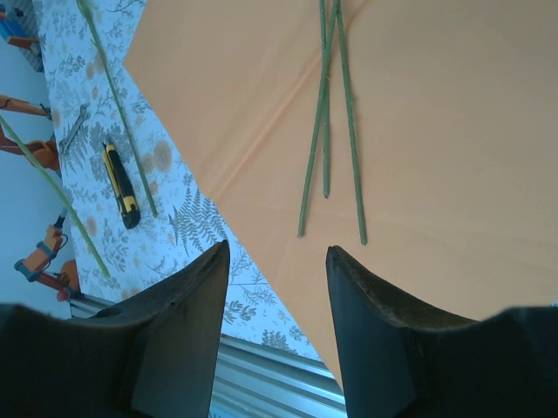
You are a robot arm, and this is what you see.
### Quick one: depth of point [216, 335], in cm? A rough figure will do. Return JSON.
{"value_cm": 12}

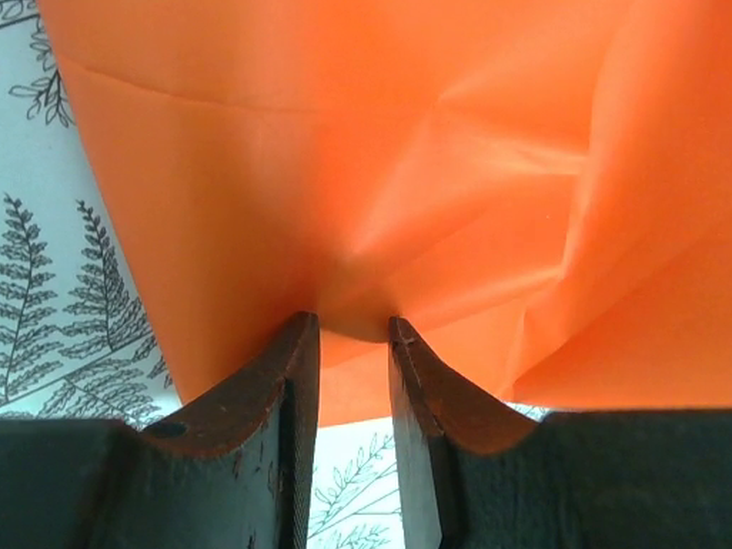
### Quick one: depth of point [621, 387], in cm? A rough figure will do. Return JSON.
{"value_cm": 19}

